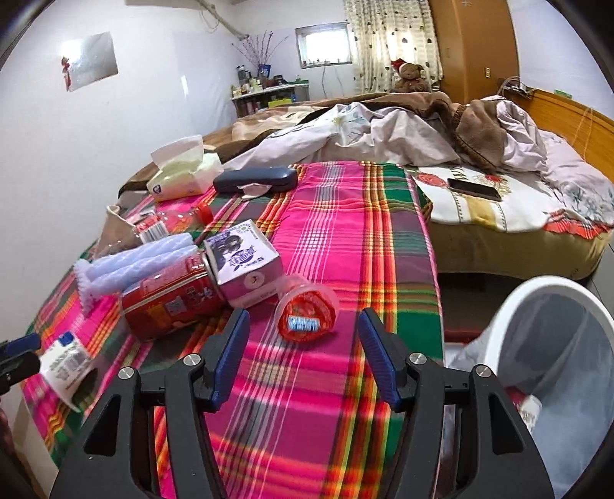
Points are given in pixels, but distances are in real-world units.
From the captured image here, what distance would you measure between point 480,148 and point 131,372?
0.917 meters

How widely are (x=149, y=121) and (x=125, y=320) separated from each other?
5.730 ft

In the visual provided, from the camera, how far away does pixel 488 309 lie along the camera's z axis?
1.641 feet

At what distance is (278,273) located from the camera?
17.9 cm

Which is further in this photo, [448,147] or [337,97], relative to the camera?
[337,97]

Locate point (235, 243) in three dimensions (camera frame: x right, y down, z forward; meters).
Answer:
(-0.055, -0.010, 0.196)

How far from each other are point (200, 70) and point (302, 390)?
239.0cm

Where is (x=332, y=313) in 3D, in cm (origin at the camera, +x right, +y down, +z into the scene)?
(2.1, 3.8, 15.4)

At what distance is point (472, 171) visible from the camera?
0.573 metres

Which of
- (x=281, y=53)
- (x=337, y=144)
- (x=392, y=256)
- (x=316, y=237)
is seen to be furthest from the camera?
(x=281, y=53)

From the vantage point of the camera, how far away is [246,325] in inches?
4.30

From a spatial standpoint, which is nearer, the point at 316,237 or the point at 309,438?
the point at 309,438

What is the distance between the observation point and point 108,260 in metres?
0.153

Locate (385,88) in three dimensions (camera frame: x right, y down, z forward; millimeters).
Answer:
(867, -1705, 1873)

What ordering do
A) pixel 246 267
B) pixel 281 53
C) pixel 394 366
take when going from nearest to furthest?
1. pixel 394 366
2. pixel 246 267
3. pixel 281 53

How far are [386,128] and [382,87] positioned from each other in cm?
193.9

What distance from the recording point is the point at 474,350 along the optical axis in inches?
6.28

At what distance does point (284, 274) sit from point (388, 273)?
0.088 meters

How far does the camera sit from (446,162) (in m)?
0.625

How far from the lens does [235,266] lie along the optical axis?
17.1cm

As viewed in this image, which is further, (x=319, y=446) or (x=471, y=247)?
(x=471, y=247)

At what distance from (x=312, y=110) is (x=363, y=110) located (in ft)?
2.553

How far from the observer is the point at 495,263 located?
1.427ft
